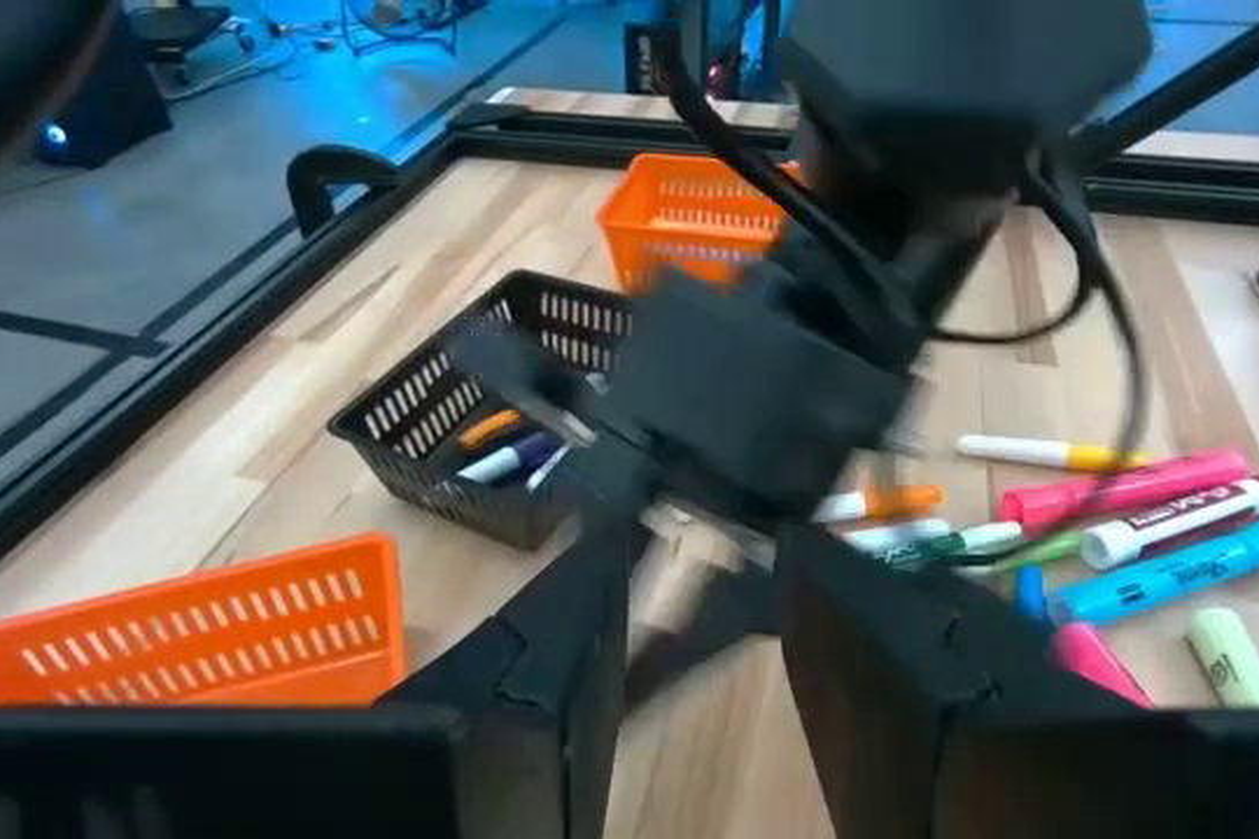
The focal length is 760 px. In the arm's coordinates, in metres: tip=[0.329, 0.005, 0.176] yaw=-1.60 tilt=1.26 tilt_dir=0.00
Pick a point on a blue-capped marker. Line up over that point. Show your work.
Blue-capped marker: pixel (1115, 595)
Spot straight below the gripper: below the image
Offset right in the image ≈ 0.170 m
Offset up in the image ≈ 0.121 m
Image right, in the arm's axes = (cos(yaw), sin(yaw)) = (cos(-1.60), sin(-1.60)) = (-0.029, -1.000)
Image up, in the arm's axes = (-sin(yaw), cos(yaw)) = (1.000, -0.029)
Move = offset right * image right + offset up * image up = 0.170 * (-0.029, -1.000) + 0.121 * (1.000, -0.029) = (0.116, -0.174) m
New position = tip + move = (0.329, 0.005) + (0.116, -0.174) = (0.445, -0.169) m
Distance to move = sqrt(0.116^2 + (-0.174)^2) = 0.209 m
Lined up to begin with (within 0.02 m)? 0.209 >= 0.02, so no
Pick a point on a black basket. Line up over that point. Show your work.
Black basket: pixel (427, 399)
Spot straight below the gripper: below the image
Offset right in the image ≈ -0.129 m
Offset up in the image ≈ 0.240 m
Image right, in the arm's axes = (cos(yaw), sin(yaw)) = (cos(-1.60), sin(-1.60)) = (-0.029, -1.000)
Image up, in the arm's axes = (-sin(yaw), cos(yaw)) = (1.000, -0.029)
Move = offset right * image right + offset up * image up = -0.129 * (-0.029, -1.000) + 0.240 * (1.000, -0.029) = (0.244, 0.122) m
New position = tip + move = (0.329, 0.005) + (0.244, 0.122) = (0.573, 0.127) m
Distance to move = sqrt(0.244^2 + 0.122^2) = 0.273 m
Lined up to begin with (within 0.02 m)? 0.273 >= 0.02, so no
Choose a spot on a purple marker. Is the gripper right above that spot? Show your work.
Purple marker: pixel (521, 455)
Spot straight below the gripper: below the image
Offset right in the image ≈ -0.080 m
Offset up in the image ≈ 0.215 m
Image right, in the arm's axes = (cos(yaw), sin(yaw)) = (cos(-1.60), sin(-1.60)) = (-0.029, -1.000)
Image up, in the arm's axes = (-sin(yaw), cos(yaw)) = (1.000, -0.029)
Move = offset right * image right + offset up * image up = -0.080 * (-0.029, -1.000) + 0.215 * (1.000, -0.029) = (0.217, 0.074) m
New position = tip + move = (0.329, 0.005) + (0.217, 0.074) = (0.546, 0.079) m
Distance to move = sqrt(0.217^2 + 0.074^2) = 0.229 m
Lined up (within 0.02 m)? 0.229 >= 0.02, so no
